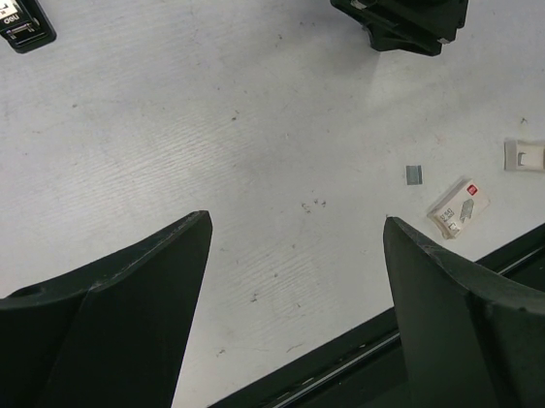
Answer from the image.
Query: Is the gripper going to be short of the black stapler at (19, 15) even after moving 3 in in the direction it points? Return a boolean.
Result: True
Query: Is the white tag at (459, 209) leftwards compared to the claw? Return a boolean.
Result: False
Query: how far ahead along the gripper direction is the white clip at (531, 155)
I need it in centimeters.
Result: 18.8
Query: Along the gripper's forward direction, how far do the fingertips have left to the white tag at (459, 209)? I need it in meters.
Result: 0.121
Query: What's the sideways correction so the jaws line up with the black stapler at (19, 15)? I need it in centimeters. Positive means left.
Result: 20.2
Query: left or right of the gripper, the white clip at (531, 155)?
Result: right
